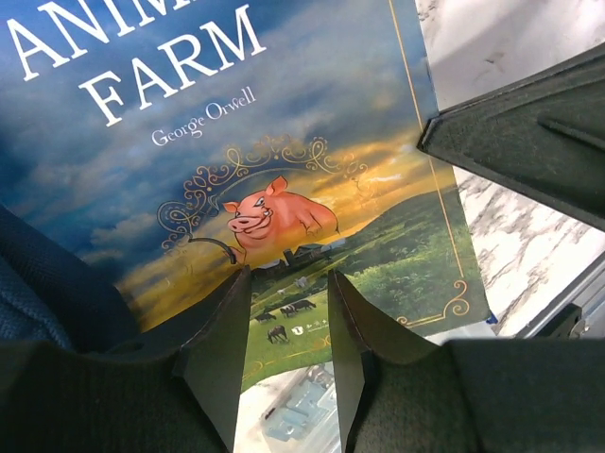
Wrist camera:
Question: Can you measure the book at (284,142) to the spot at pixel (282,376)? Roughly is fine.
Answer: ~13 cm

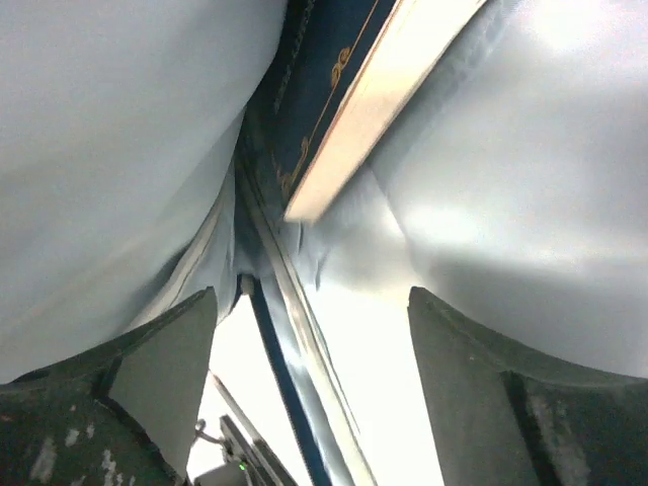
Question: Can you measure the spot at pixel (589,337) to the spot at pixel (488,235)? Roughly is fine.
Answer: ~4 cm

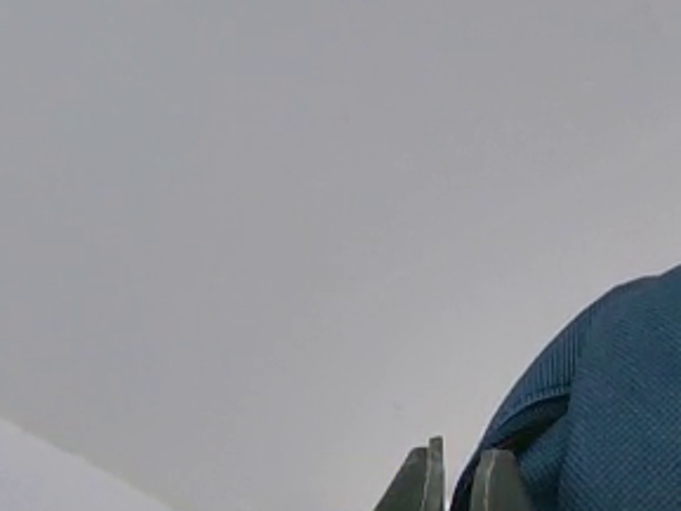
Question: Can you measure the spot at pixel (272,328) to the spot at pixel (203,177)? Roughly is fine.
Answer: ~13 cm

